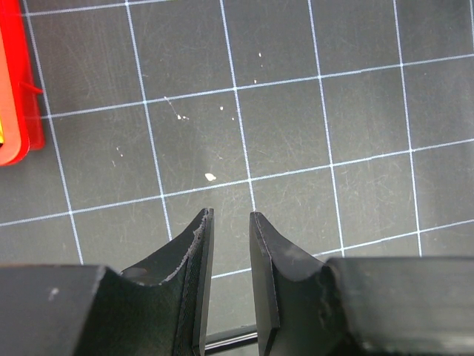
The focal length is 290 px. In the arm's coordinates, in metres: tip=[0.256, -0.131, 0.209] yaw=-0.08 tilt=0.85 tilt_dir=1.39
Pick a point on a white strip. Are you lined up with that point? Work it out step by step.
White strip: at (28, 20)
Spot straight below the gripper: (213, 189)
Error right in the image ≈ -0.198 m
Error up in the image ≈ 0.180 m
Image right, in the arm's axes = (cos(yaw), sin(yaw)) = (cos(-0.08), sin(-0.08)) = (0.997, -0.080)
Image up, in the arm's axes = (-sin(yaw), cos(yaw)) = (0.080, 0.997)
Move = error right × image right + error up × image up = -0.198 × (0.997, -0.080) + 0.180 × (0.080, 0.997) = (-0.183, 0.195) m
Goal = tip + move = (0.256, -0.131) + (-0.183, 0.195) = (0.073, 0.064) m
Length of the move = √((-0.183)² + 0.195²) = 0.267 m
Lined up (within 0.02 m)? 0.267 ≥ 0.02, so no
